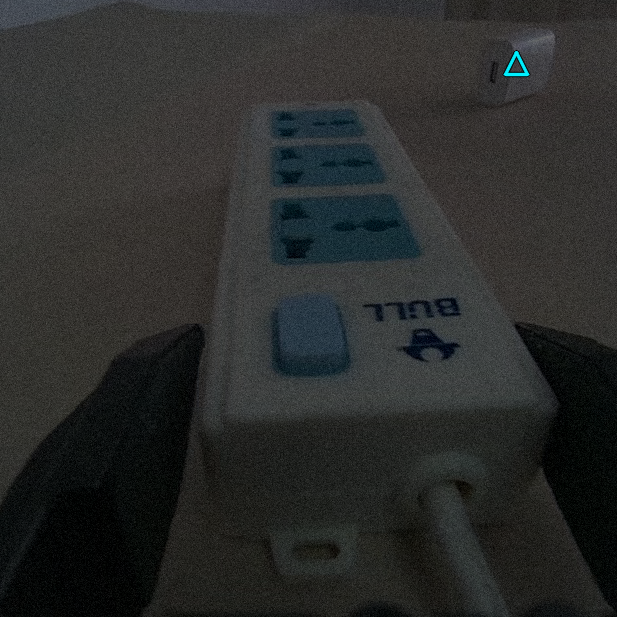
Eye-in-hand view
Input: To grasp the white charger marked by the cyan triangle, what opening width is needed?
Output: 4.4 centimeters
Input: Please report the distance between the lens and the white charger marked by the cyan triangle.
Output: I'd say 29.1 centimeters.
